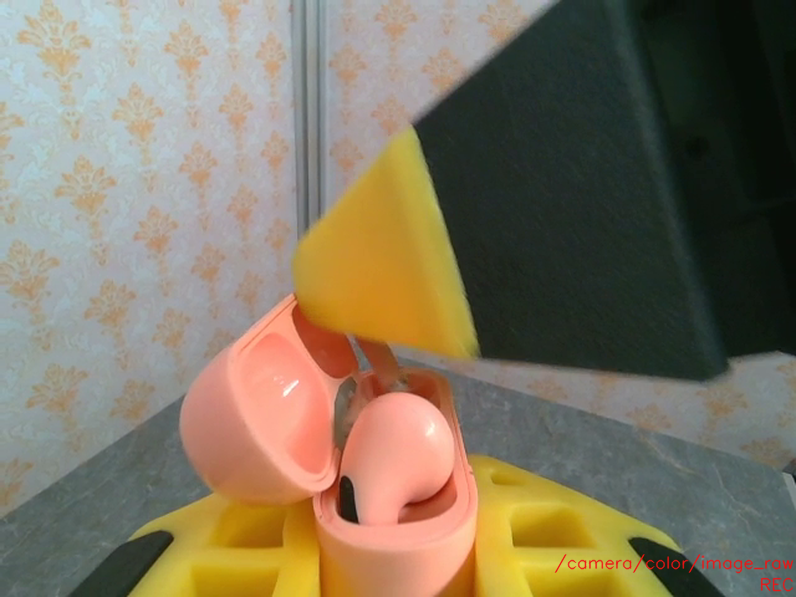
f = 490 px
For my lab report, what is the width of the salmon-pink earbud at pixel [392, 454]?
0.014 m
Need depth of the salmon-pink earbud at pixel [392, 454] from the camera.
0.059 m
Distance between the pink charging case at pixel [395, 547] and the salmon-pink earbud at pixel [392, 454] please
0.010 m
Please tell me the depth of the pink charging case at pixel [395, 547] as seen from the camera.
0.054 m
